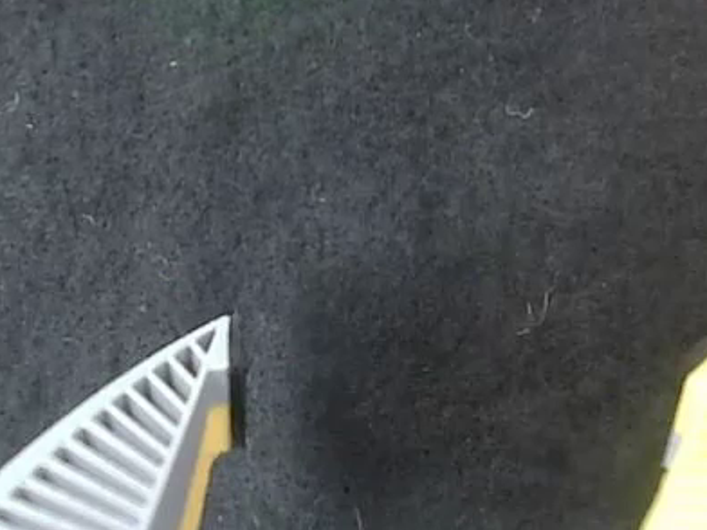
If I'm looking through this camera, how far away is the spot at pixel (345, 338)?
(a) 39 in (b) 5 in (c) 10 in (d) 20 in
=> b
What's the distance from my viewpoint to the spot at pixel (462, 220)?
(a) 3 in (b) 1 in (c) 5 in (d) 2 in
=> c
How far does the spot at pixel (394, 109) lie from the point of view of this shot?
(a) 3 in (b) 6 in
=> b
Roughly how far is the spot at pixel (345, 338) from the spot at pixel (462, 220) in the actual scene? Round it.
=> 1 in
